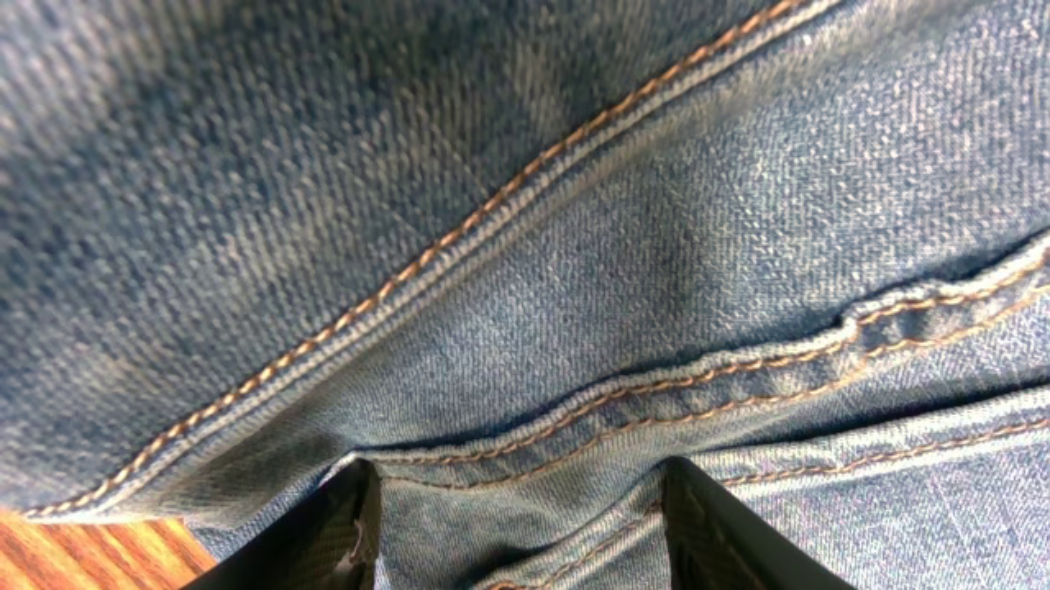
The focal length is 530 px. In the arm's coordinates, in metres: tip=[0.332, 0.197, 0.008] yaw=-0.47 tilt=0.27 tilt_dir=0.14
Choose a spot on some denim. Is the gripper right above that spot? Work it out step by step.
Denim: pixel (739, 294)
Going straight down, the gripper lands at: (521, 484)
Error right in the picture ~ 0.030 m
Error up in the picture ~ 0.038 m
Picture right, in the arm's axes = (cos(yaw), sin(yaw)) = (cos(-0.47), sin(-0.47)) = (0.892, -0.453)
Picture up, in the arm's axes = (-sin(yaw), cos(yaw)) = (0.453, 0.892)
Move = error right * picture right + error up * picture up = 0.030 * (0.892, -0.453) + 0.038 * (0.453, 0.892) = (0.044, 0.020) m
Target = tip + move = (0.332, 0.197) + (0.044, 0.020) = (0.376, 0.217) m
Distance to move = sqrt(0.044**2 + 0.020**2) = 0.048 m
Lined up (within 0.02 m)? 0.048 >= 0.02, so no
